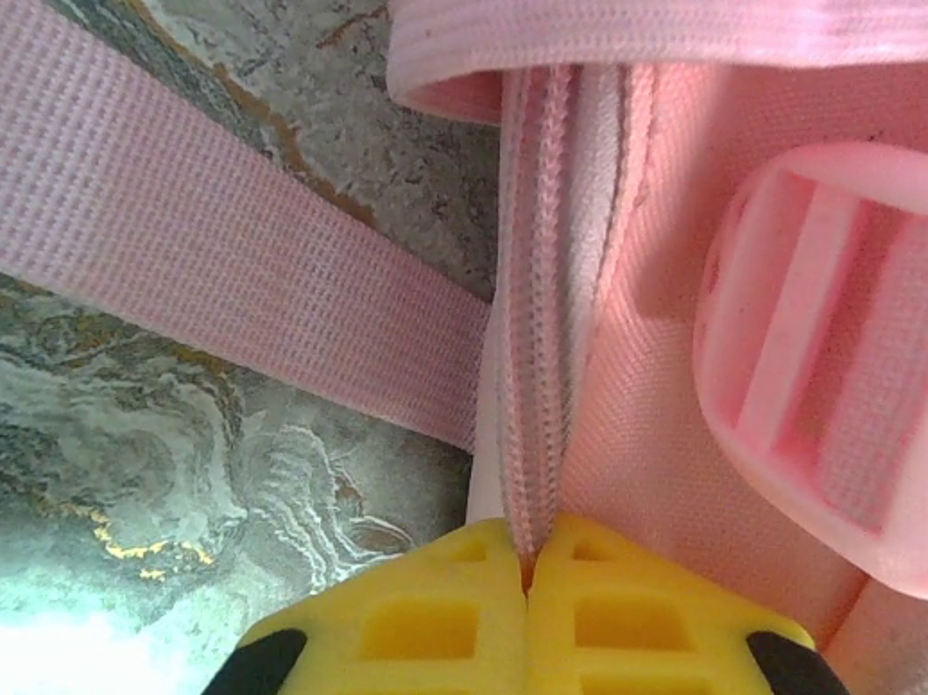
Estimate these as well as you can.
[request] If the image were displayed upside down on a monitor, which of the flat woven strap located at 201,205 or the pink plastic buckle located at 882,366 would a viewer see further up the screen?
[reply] the pink plastic buckle
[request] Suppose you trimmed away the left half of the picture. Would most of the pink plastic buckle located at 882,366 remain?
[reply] yes
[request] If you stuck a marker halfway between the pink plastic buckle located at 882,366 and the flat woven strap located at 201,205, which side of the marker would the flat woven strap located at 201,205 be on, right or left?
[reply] left
